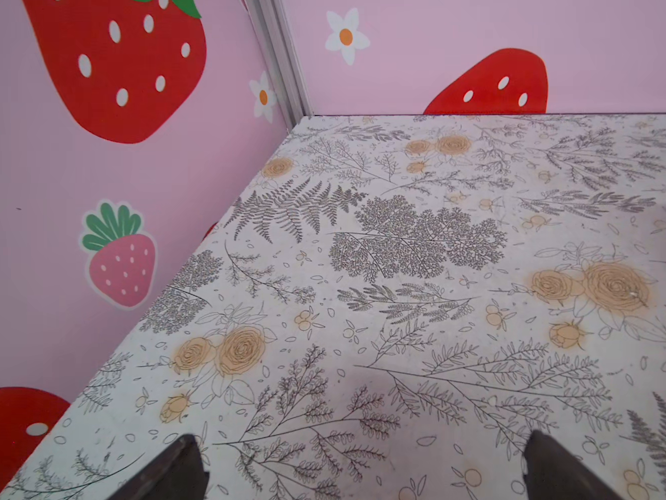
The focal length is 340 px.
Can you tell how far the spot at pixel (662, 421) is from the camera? Its depth is about 158 millimetres.
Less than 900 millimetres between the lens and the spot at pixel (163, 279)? yes
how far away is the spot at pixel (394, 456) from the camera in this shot Looks like 187 millimetres.
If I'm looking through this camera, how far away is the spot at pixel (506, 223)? The spot at pixel (506, 223) sits about 271 millimetres away.
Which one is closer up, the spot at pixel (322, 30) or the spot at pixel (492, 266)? The spot at pixel (492, 266) is nearer the lens.
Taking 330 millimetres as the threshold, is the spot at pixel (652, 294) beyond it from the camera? no
